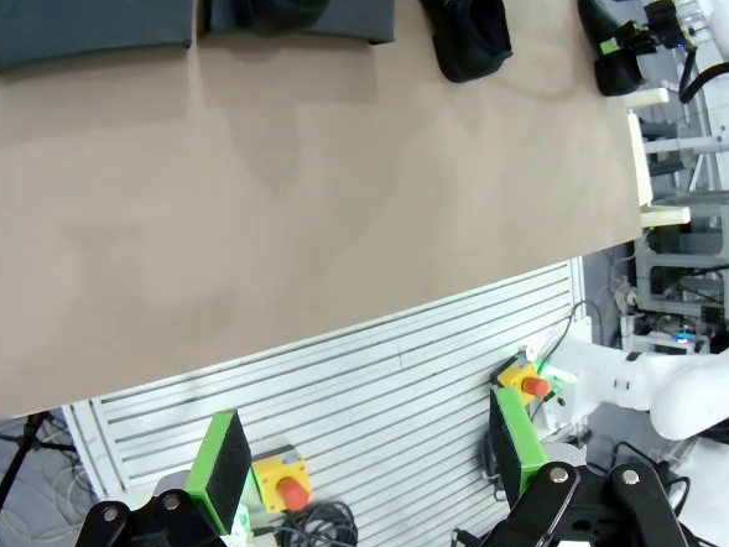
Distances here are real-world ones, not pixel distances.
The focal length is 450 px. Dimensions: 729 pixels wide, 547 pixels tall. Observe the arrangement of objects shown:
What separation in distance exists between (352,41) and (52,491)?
4.828 feet

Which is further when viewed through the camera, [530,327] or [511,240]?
[530,327]

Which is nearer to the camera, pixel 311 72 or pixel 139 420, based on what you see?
pixel 311 72

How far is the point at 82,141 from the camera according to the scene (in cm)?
38.1

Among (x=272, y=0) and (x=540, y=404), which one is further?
(x=540, y=404)

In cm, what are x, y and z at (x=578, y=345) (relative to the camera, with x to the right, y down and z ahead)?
(46.1, 15.4, 88.0)

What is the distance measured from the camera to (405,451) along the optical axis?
2.503 feet

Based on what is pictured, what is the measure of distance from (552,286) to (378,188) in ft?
1.839

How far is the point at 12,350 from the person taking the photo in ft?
1.163

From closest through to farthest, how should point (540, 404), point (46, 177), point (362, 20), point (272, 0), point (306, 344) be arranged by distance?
point (272, 0)
point (46, 177)
point (362, 20)
point (306, 344)
point (540, 404)

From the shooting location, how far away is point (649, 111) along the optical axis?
2.634 m

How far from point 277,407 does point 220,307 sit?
9.71 inches

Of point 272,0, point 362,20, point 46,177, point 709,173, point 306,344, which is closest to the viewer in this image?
point 272,0

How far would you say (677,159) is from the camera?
2201 millimetres

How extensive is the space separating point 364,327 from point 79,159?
0.482 meters

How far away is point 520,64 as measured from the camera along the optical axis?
66.8 centimetres

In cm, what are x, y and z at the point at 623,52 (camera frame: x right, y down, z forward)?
(50.5, -43.5, 69.9)

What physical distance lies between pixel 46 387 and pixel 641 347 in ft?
10.112

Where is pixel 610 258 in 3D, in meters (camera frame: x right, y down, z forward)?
(1.451, -0.098, 2.368)

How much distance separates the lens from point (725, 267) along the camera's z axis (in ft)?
5.762

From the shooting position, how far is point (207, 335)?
459 mm

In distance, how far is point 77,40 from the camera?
0.313 meters

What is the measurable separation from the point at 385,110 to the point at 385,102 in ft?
0.039
